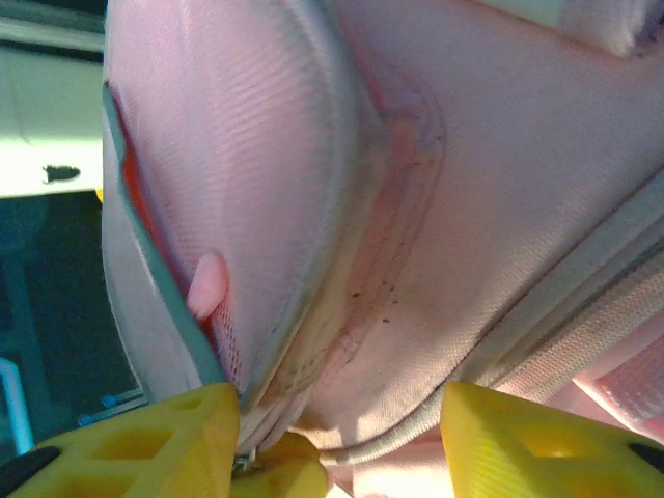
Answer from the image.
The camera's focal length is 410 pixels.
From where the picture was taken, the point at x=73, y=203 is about 69 centimetres away.
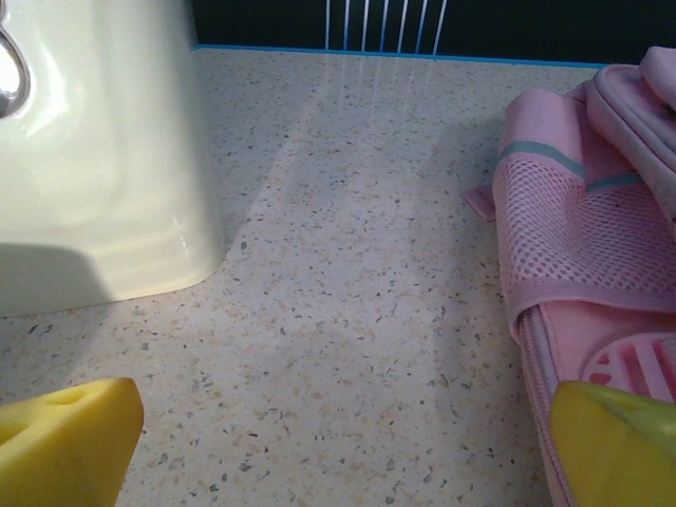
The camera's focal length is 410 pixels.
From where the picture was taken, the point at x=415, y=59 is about 39 centimetres away.
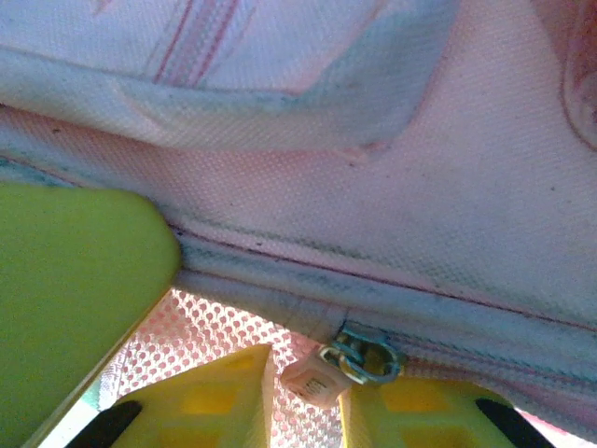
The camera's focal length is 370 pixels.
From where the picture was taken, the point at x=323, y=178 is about 7 centimetres away.
